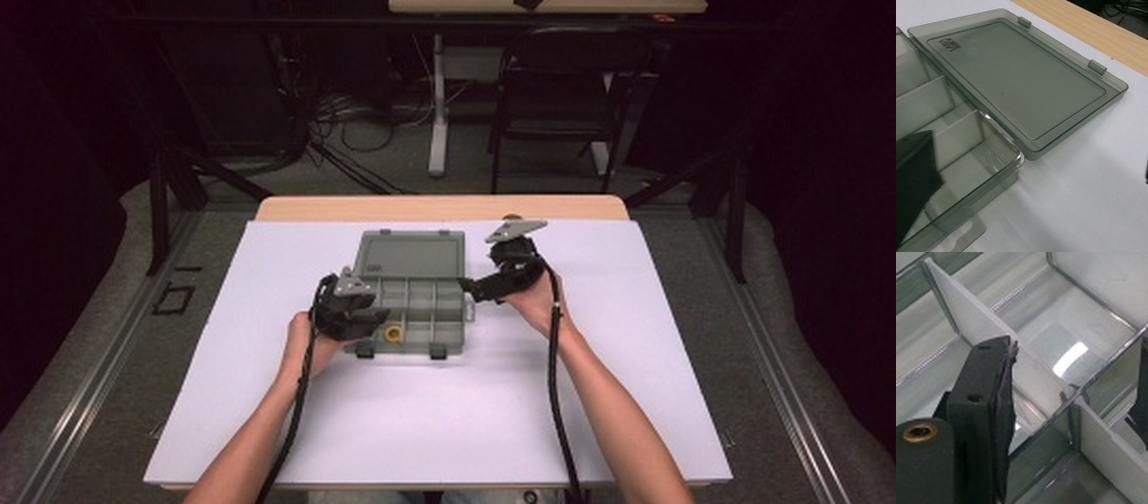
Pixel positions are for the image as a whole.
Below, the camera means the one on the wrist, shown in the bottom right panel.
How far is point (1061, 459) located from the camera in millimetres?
126

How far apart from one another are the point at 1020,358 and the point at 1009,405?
0.074 feet

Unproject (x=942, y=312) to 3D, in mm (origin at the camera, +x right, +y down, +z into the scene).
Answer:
(-32, -26, 161)

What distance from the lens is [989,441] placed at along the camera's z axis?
6.5cm

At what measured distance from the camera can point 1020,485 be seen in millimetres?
102

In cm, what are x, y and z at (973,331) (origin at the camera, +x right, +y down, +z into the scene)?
(-1.6, -1.5, 12.9)

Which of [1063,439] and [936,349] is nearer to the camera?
[1063,439]

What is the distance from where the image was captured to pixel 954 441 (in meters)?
0.063

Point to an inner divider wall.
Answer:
[1092, 426]

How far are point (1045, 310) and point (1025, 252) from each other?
3.2 centimetres

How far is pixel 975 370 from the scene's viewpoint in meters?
0.077

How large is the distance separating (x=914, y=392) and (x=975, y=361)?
0.072 m

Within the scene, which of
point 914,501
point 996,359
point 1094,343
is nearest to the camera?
point 914,501

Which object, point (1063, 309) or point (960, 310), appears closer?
point (960, 310)

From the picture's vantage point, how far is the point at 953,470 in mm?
55

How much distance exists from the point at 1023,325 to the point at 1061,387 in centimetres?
6.3

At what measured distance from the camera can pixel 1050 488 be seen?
0.123 meters

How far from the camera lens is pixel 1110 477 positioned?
116 millimetres
